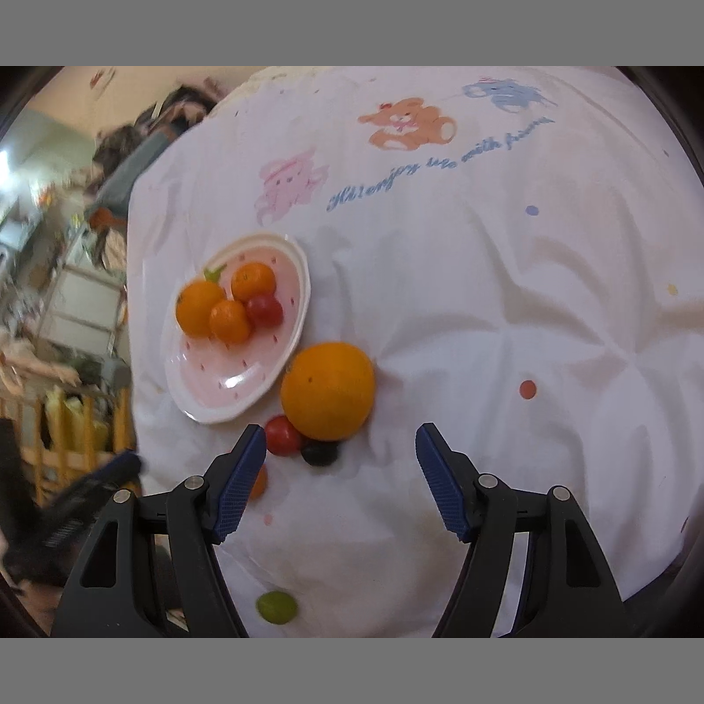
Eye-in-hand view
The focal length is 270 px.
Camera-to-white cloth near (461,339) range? 15.6 centimeters
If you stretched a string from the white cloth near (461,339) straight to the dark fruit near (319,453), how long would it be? 11.7 centimeters
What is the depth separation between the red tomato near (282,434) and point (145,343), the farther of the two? 12.0 centimeters
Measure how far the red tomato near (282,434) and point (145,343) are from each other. 26.6 centimeters
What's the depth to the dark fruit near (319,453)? 17.3 centimeters
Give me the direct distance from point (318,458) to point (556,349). 16.7 centimeters
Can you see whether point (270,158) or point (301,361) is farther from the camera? point (270,158)
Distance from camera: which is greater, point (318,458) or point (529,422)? point (318,458)
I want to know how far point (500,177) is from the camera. 15.7 centimeters
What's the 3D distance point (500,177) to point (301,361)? 21.7 centimeters
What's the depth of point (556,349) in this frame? 12.2 centimeters
